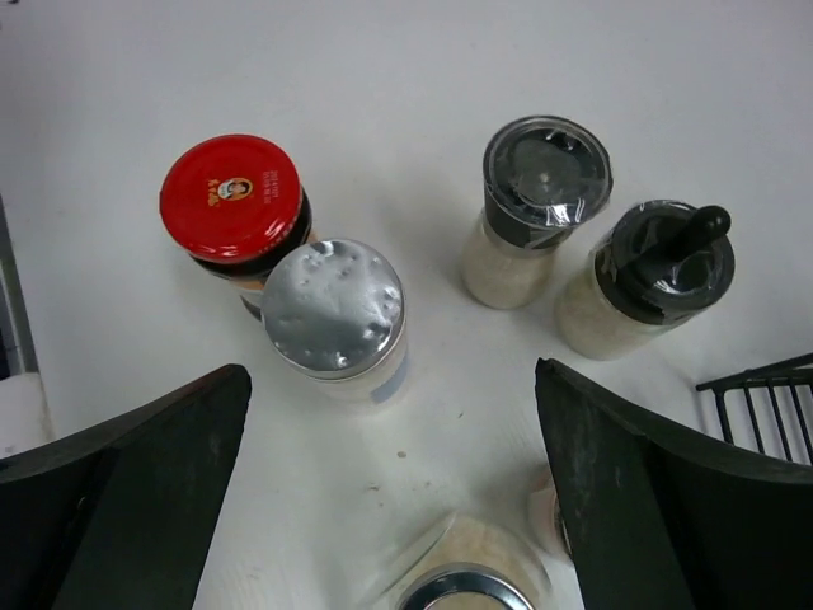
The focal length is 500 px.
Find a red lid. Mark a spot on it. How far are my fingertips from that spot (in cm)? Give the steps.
Where the fingertips would meet: pixel (391, 373), depth: about 14.9 cm
Red lid: pixel (233, 191), depth: about 22.6 cm
Ahead = object depth - fingertip depth = 22.6 - 14.9 = 7.7 cm
Right of the fingertips: about -7.4 cm
Down from the fingertips: about -7.2 cm
Straight-line distance = sqrt(ahead^2 + right^2 + down^2) = sqrt(7.7^2 + (-7.4)^2 + (-7.2)^2) = 12.9 cm
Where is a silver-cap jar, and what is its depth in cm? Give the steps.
Position in the image: (334, 314)
Opposite edges: (263, 321), (404, 321)
Size in pixels = 404 - 263 = 141 px
True size: about 5.5 cm
Distance from the camera = focal length * true size / size in pixels = 500 * 5.5 / 141 = 19.5 cm
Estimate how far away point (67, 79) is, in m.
0.411
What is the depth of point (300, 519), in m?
0.311
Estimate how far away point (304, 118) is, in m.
0.399
